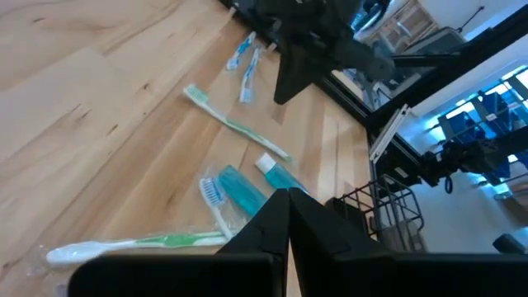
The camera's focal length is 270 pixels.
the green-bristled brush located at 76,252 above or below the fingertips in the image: Below
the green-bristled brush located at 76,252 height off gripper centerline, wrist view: Down by 78 mm
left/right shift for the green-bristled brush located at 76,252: Left by 146 mm
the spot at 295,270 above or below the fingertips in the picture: Below
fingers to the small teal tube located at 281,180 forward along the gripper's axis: 231 mm
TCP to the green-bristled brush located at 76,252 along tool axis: 56 mm
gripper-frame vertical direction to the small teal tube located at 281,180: Down
